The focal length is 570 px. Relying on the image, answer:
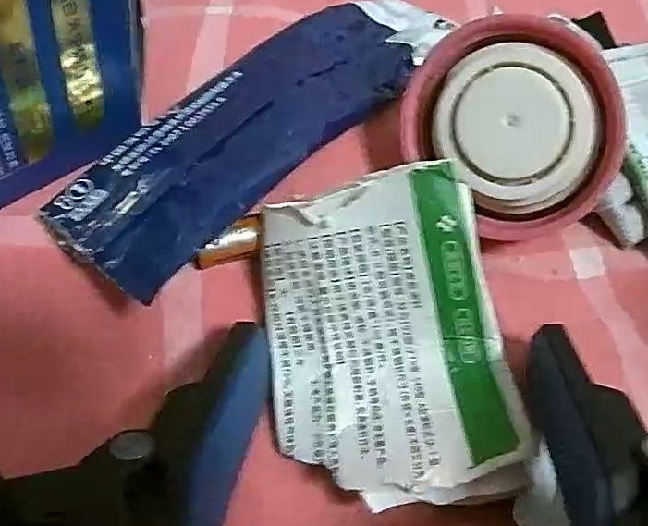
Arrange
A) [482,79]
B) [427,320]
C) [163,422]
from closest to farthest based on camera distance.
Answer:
[163,422] → [427,320] → [482,79]

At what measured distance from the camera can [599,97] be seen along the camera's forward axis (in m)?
0.13

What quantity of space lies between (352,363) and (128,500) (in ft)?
0.18

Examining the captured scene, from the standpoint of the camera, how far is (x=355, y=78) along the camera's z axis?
16.0 cm

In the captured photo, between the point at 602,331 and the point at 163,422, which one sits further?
the point at 602,331

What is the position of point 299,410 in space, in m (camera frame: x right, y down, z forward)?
(-0.006, 0.030, 0.114)

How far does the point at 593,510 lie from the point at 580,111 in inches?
3.86

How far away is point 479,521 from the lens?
4.15 inches

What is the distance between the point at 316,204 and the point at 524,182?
5.3cm

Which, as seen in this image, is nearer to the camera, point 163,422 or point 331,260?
point 163,422

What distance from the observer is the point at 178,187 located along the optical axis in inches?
5.14

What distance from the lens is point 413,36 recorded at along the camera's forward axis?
17.9cm

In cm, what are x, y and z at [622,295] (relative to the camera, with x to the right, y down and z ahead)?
(8.2, 1.1, 14.2)

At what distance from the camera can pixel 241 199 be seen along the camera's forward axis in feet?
0.44

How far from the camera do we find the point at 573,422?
3.40 inches

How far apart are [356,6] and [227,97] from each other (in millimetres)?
64

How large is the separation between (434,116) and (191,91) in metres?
0.07

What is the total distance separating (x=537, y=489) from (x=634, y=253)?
84mm

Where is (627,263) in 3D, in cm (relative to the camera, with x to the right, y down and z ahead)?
(8.7, 0.2, 14.8)

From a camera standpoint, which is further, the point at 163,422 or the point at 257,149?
the point at 257,149

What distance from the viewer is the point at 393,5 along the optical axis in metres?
0.19

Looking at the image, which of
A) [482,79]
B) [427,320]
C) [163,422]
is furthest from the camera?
[482,79]

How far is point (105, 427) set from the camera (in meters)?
0.11
